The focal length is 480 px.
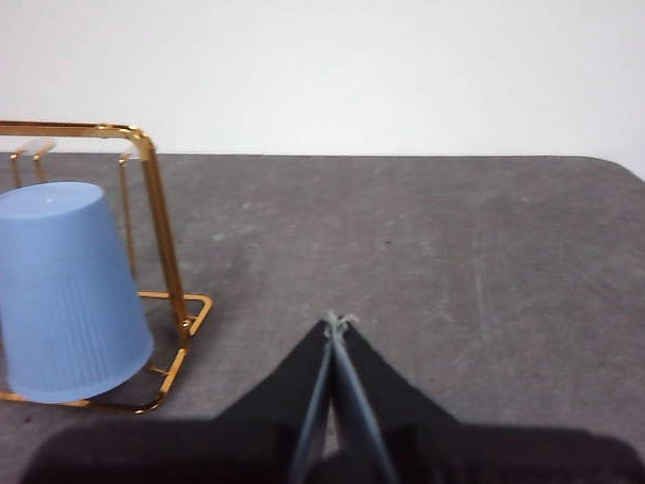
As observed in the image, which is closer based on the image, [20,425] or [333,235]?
[20,425]

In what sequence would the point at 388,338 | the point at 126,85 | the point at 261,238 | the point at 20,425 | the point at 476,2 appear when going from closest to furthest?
the point at 20,425, the point at 388,338, the point at 261,238, the point at 476,2, the point at 126,85

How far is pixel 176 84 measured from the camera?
2.360 feet

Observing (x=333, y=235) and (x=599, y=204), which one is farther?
(x=599, y=204)

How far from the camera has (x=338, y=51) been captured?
2.270 ft

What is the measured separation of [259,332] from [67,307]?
6.26 inches

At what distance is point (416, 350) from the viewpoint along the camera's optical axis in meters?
0.37

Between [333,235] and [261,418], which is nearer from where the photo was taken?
[261,418]

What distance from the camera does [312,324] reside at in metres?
0.40

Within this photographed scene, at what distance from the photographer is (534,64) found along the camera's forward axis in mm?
685

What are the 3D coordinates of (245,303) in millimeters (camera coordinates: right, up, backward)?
(-67, -54, -422)

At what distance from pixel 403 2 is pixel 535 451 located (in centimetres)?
70.4

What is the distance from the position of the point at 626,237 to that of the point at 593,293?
139 millimetres

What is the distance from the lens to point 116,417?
0.32m

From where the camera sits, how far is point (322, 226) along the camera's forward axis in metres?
0.55

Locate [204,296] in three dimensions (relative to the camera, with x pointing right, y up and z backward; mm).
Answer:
(-104, -49, -429)

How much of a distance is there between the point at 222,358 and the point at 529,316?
25.2 cm

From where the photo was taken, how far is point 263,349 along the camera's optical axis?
0.37 m

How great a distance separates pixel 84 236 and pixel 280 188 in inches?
15.58

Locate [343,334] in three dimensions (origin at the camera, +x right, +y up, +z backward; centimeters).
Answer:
(0.5, -2.3, -11.8)

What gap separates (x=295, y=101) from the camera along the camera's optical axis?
0.73m

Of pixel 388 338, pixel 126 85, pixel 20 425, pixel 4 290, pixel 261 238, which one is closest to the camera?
pixel 4 290

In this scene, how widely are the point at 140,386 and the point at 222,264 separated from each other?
0.523ft
